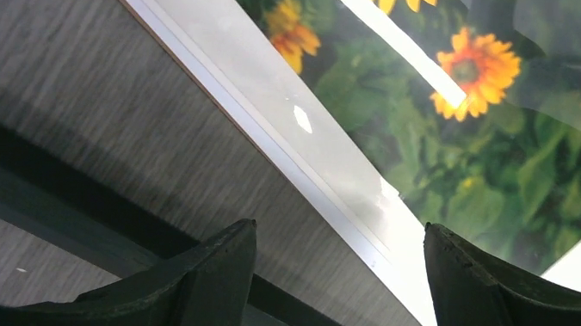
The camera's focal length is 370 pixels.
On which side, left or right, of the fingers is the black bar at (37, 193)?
left
